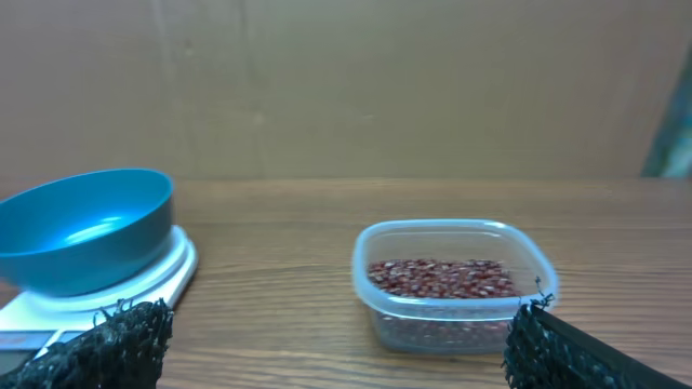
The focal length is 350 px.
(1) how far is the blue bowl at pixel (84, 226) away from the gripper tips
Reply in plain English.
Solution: It's 42.5 centimetres.
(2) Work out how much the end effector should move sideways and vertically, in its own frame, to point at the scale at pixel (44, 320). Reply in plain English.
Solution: To line the gripper up with the scale at pixel (44, 320) in its own frame, it should move 26.7 centimetres left and 16.1 centimetres down.
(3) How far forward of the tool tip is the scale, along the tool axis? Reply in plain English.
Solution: 16.1 centimetres in the pointing direction.
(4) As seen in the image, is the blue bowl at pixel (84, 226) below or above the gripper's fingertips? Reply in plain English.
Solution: In the image, the blue bowl at pixel (84, 226) is above the gripper's fingertips.
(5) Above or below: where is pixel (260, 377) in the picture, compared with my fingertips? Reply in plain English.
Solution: In the picture, pixel (260, 377) is below the fingertips.
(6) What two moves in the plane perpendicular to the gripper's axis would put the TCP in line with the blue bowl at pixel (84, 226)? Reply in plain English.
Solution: The gripper should go 29.9 centimetres left and 13.0 centimetres down.
